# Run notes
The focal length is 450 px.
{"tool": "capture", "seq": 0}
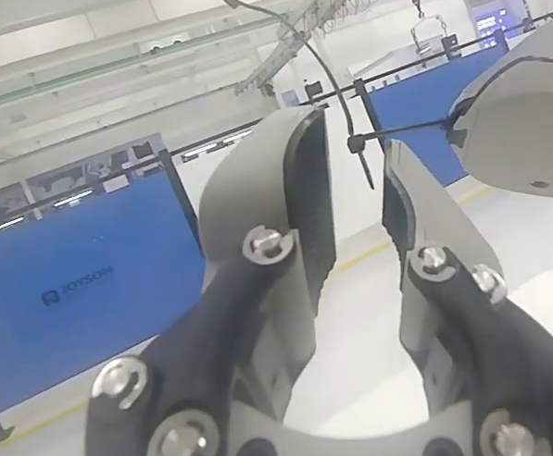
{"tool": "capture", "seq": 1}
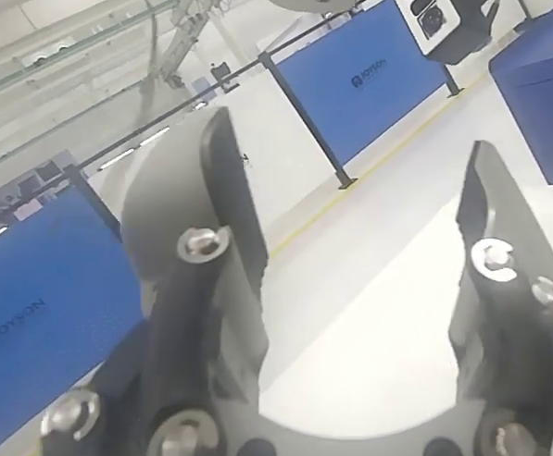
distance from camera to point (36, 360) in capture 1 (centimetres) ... 289
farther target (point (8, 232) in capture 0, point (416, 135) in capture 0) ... point (416, 135) in capture 0
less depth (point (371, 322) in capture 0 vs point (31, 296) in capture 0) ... point (371, 322) in capture 0
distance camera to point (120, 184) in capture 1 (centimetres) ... 294
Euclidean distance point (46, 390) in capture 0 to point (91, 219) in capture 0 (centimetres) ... 106
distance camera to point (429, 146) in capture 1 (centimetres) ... 306
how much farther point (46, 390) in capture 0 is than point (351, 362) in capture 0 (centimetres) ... 102
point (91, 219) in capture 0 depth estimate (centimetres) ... 291
